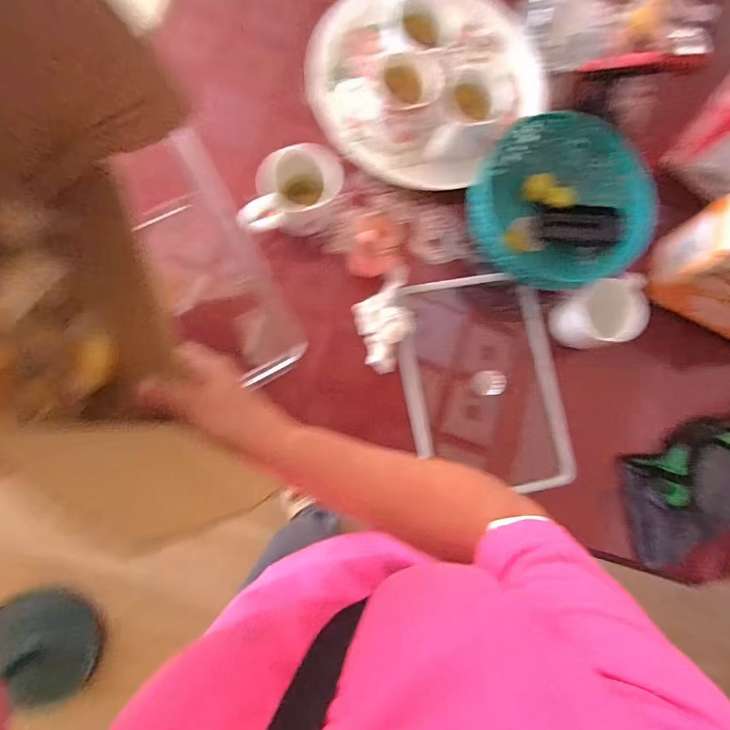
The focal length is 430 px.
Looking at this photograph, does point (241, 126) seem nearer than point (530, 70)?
No

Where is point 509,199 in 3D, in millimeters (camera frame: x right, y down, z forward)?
(205, -233, 608)

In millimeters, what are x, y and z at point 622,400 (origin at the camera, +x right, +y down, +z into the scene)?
(422, 58, 687)

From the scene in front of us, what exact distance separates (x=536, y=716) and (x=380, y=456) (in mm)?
200

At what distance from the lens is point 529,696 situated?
0.620 ft

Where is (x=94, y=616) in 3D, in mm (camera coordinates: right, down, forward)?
(-714, 670, 1184)

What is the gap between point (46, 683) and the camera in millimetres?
1087

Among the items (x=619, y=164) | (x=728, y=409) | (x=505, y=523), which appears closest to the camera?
(x=505, y=523)

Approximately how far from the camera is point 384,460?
1.162ft

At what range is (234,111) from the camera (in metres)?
2.533

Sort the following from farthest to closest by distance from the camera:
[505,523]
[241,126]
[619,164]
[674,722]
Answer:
1. [241,126]
2. [619,164]
3. [505,523]
4. [674,722]

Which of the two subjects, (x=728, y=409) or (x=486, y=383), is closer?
(x=486, y=383)

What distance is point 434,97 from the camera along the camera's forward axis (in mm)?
536

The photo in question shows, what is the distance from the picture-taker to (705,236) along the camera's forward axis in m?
0.514

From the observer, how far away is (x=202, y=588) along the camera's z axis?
1.256 m

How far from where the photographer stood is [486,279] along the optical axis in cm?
57.0

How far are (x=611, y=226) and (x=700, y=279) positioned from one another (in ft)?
0.421

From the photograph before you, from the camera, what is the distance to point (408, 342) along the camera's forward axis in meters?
0.550

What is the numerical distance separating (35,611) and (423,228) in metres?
1.301

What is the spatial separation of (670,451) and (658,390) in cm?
12.0

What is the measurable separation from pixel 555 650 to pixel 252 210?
0.503 meters

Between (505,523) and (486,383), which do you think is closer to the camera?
(505,523)

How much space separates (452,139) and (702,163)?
366 millimetres
